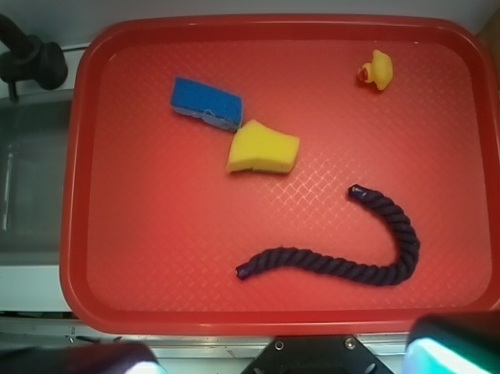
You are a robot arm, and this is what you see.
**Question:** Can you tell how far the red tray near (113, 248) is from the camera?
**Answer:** 28.5cm

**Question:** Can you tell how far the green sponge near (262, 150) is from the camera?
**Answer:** 25.8cm

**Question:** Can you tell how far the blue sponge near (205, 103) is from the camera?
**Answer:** 27.3cm

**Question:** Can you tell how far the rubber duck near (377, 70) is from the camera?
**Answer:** 28.0cm

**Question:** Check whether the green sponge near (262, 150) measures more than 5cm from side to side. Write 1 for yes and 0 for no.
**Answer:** 0

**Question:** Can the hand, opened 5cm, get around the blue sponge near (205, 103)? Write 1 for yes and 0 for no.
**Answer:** 1

